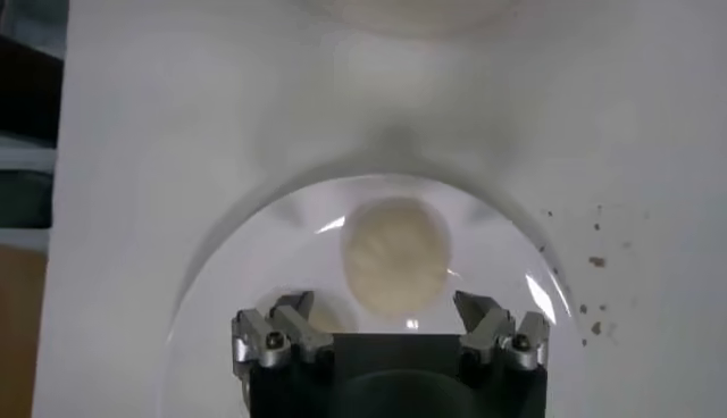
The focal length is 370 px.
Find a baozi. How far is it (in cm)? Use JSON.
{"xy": [397, 256], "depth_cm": 29.7}
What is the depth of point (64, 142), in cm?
29.3
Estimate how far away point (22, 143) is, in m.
0.74
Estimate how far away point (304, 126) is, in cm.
30.7
